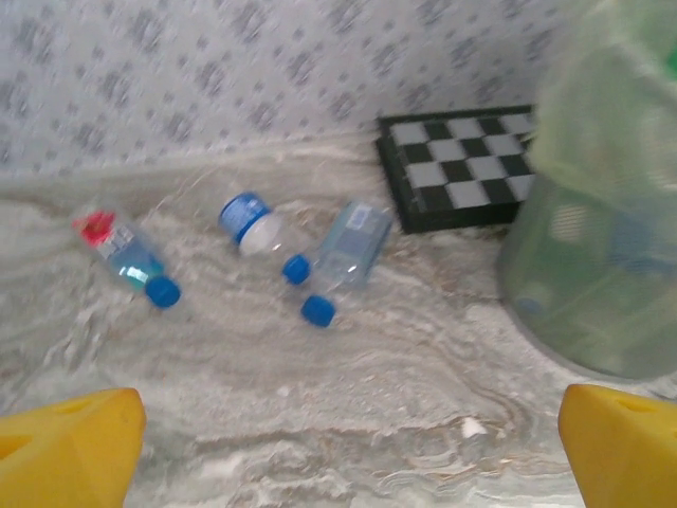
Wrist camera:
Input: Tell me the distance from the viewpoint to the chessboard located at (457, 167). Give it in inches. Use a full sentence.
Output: The estimated depth of the chessboard located at (457, 167) from the camera is 20.7in.
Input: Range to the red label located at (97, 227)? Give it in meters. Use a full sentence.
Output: The depth of the red label located at (97, 227) is 0.437m.
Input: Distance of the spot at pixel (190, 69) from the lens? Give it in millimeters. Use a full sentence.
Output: Seen from the camera, the spot at pixel (190, 69) lies at a depth of 510mm.
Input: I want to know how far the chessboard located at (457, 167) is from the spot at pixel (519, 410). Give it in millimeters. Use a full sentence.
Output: The chessboard located at (457, 167) and the spot at pixel (519, 410) sit about 292mm from each other.
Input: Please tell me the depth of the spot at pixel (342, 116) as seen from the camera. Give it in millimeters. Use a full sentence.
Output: The depth of the spot at pixel (342, 116) is 618mm.
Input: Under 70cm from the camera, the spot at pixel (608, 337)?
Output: Yes
